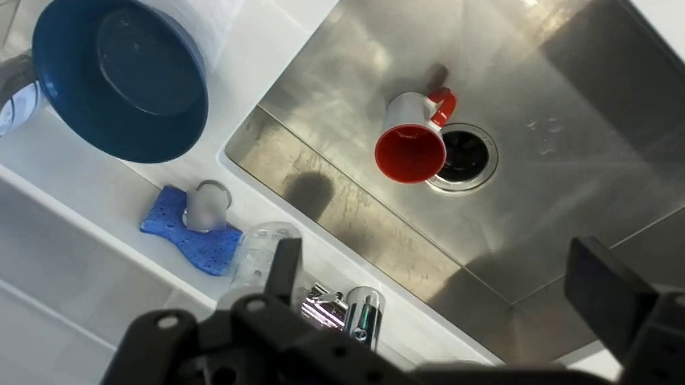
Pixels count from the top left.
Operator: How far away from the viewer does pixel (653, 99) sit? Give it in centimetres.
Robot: Roughly 63.7 centimetres
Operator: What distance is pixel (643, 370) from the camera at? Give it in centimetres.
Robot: Roughly 8.6 centimetres
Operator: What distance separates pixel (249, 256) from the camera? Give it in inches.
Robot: Roughly 23.5 inches
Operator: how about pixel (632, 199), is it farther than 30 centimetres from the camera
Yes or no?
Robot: Yes
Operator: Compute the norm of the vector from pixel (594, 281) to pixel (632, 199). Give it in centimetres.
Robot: Roughly 68.7 centimetres
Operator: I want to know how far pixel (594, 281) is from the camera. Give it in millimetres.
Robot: Roughly 142 millimetres
